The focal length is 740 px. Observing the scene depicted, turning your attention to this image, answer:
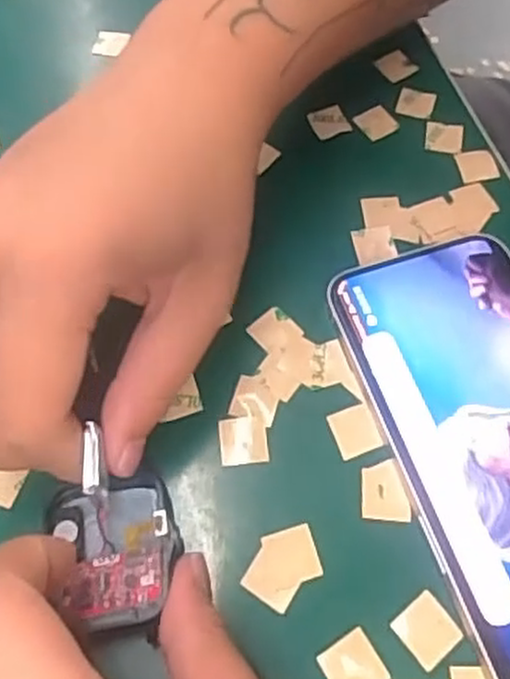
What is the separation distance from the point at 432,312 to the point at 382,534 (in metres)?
0.076

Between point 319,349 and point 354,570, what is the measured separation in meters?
0.071

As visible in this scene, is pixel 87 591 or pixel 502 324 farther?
pixel 502 324

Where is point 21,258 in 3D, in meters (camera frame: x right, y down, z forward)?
(-0.055, -0.020, 0.174)

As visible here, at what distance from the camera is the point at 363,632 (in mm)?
228

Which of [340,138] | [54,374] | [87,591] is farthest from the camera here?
[340,138]

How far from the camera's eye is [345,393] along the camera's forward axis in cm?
25.6

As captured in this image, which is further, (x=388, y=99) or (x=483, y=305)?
(x=388, y=99)

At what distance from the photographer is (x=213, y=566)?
0.234m

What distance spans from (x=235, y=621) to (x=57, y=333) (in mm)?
102

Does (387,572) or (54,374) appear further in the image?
(387,572)

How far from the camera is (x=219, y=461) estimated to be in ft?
0.813

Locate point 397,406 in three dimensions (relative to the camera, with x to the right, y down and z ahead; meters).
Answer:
(0.046, 0.020, 0.245)

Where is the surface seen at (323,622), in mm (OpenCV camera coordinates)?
(20, 79, 229)

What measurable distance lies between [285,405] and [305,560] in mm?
48

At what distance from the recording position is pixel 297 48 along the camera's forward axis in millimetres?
224

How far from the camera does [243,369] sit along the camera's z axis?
261 mm

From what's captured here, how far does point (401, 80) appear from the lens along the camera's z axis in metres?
0.318

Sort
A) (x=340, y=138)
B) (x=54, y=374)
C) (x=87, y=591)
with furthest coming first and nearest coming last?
1. (x=340, y=138)
2. (x=87, y=591)
3. (x=54, y=374)

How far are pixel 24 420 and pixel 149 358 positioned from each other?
1.57 inches

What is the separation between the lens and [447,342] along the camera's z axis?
256mm

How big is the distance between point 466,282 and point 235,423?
0.316 ft

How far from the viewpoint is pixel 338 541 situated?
0.238 meters
